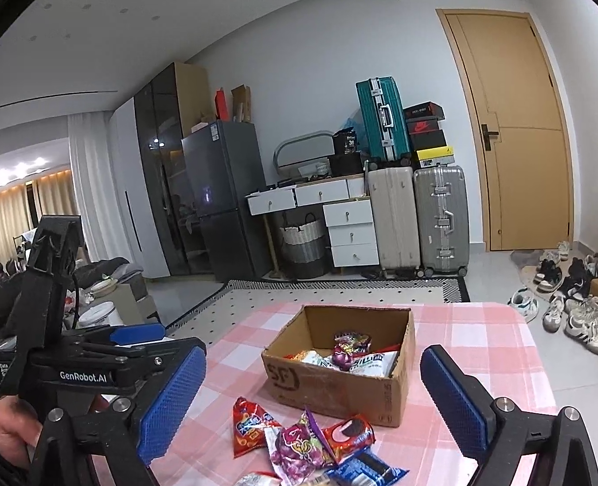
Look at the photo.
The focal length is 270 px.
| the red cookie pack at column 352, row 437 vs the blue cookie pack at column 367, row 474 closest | the blue cookie pack |
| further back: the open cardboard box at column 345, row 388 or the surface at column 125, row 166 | the surface at column 125, row 166 |
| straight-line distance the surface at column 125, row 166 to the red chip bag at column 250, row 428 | 4.16 m |
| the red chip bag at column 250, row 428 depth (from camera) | 0.34 m |
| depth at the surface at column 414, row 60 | 2.03 m |
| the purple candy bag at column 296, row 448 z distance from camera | 0.29 m |
